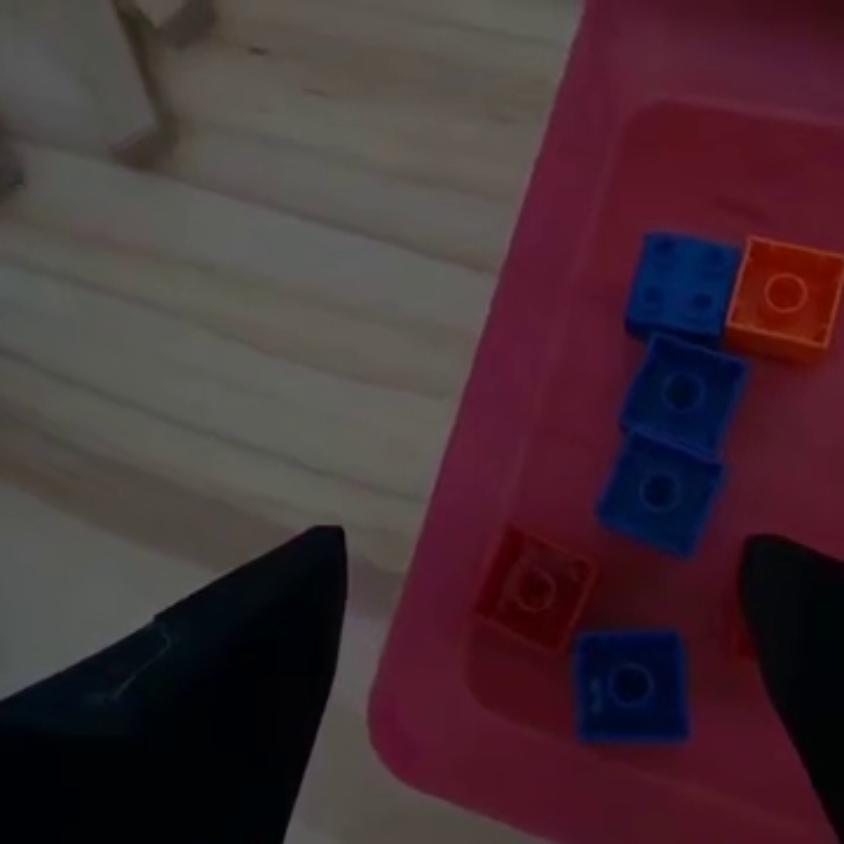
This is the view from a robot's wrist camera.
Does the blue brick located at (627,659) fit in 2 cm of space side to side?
No.
